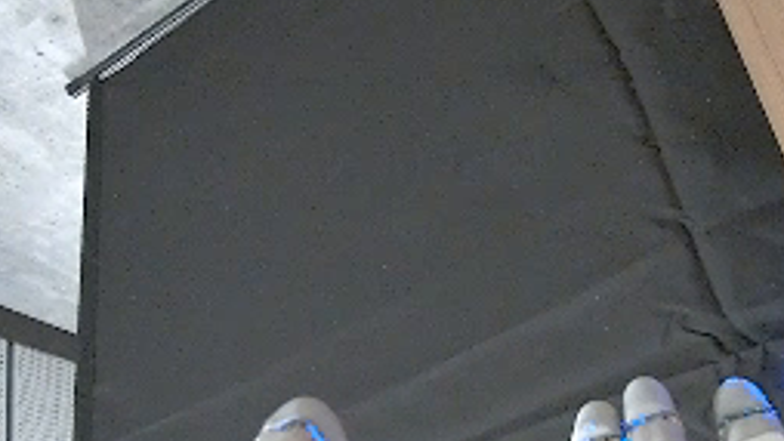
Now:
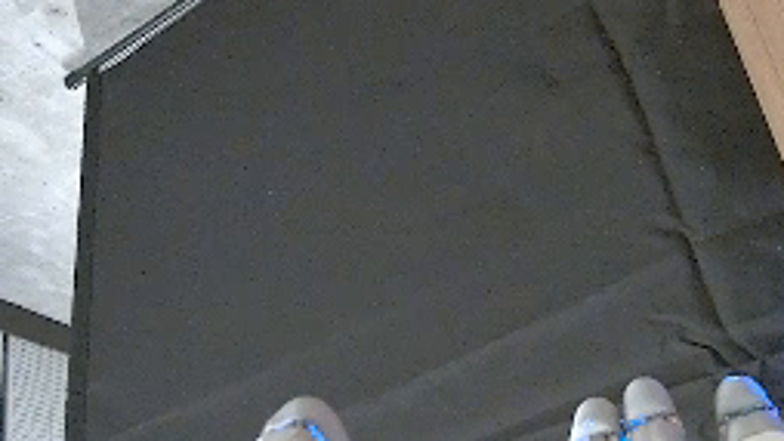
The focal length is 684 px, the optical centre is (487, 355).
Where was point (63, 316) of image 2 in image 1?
[66, 322]
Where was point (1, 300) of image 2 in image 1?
[6, 309]
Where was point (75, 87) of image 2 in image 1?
[77, 95]
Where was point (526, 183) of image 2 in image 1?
[527, 178]
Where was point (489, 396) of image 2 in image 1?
[494, 389]
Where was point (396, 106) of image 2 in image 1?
[397, 105]
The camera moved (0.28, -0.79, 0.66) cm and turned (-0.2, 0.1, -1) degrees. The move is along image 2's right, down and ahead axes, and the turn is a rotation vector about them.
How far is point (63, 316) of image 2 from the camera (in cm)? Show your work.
In image 1: (66, 322)
Lens distortion: small
Corrected for the turn = (66, 322) rotated by (0.2, -0.1, 1) degrees = (65, 312)
Shift in y = 312 - 316 = -4 px, too small to triangulate
Estimated depth ~ 177.7 cm
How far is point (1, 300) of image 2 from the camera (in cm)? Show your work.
In image 1: (6, 309)
Lens distortion: small
Corrected for the turn = (6, 309) rotated by (0.2, -0.1, 1) degrees = (5, 298)
Shift in x = 5 - 1 = 4 px, too small to triangulate
Estimated depth ~ 167.0 cm
